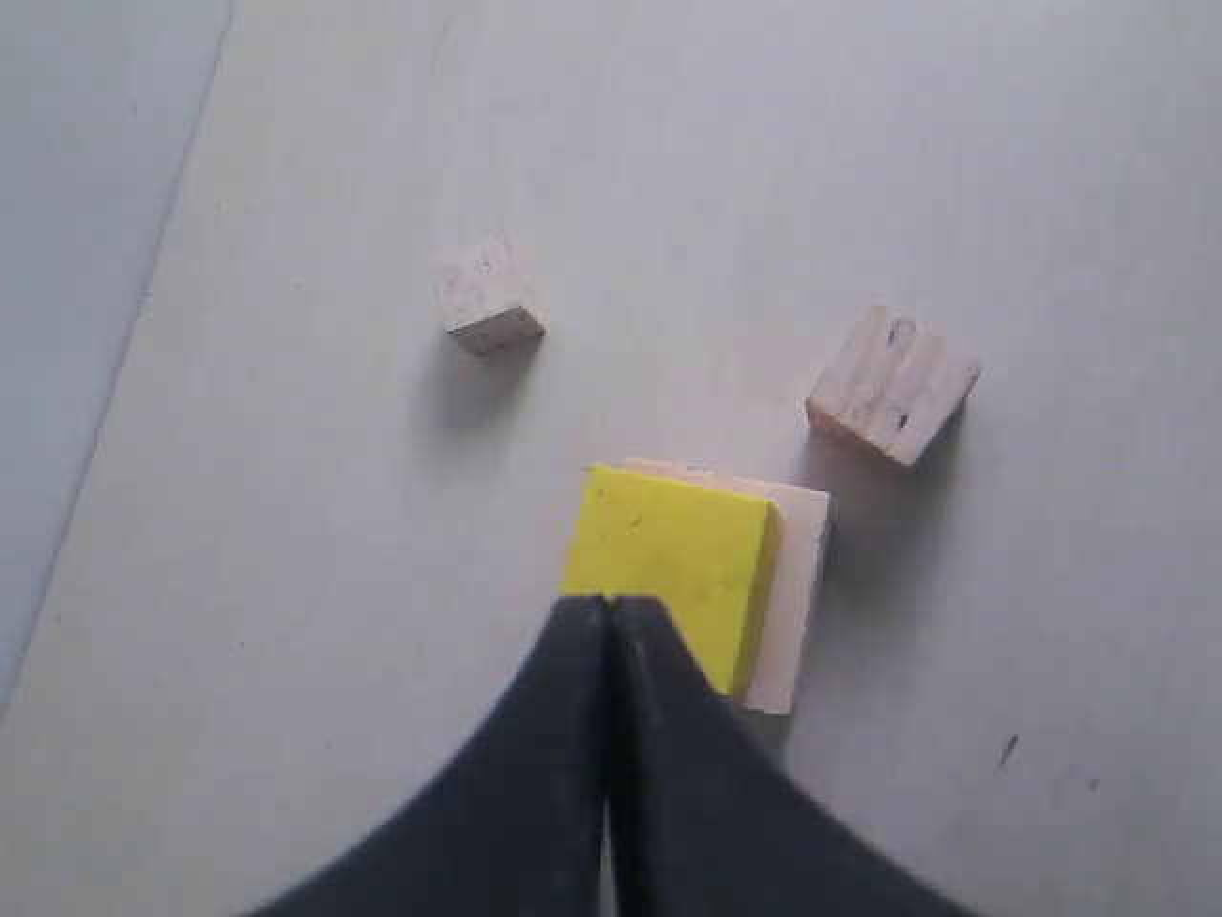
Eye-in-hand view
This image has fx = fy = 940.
Query: On a slide of this picture viewed from its printed side, which way from the yellow cube at [690, 545] is the smallest pale cube at [482, 287], right or left? Format: JSON
Result: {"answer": "left"}
Query: Shifting the smallest pale cube at [482, 287] which way, right or left in the camera view, would widen the horizontal gap between it and the yellow cube at [690, 545]? Format: JSON
Result: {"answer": "left"}
